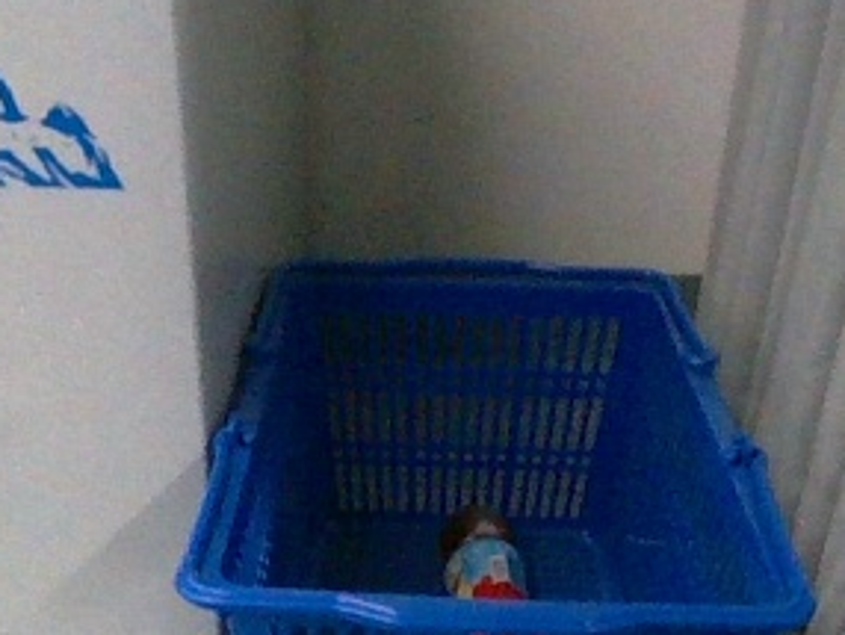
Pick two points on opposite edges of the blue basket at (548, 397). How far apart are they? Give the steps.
Physical size: about 33.3 cm
Opposite edges: (192, 542), (806, 580)
Apparent size = sqrt((806 - 192)^2 + (580 - 542)^2) = 615 px
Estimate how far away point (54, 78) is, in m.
0.65
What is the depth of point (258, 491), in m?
0.76
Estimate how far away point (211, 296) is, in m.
0.76
